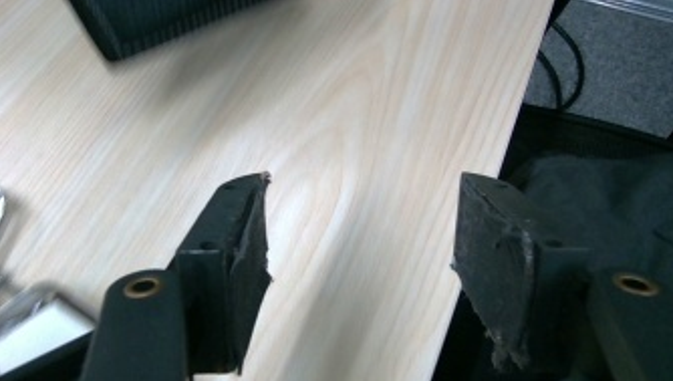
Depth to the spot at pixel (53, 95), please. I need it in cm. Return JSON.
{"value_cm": 18.7}
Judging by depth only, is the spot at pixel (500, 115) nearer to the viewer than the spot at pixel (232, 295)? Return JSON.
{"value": false}
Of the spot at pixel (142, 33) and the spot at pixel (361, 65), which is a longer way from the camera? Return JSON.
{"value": "spot at pixel (361, 65)"}
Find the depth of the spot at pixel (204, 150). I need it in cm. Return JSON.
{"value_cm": 17.3}
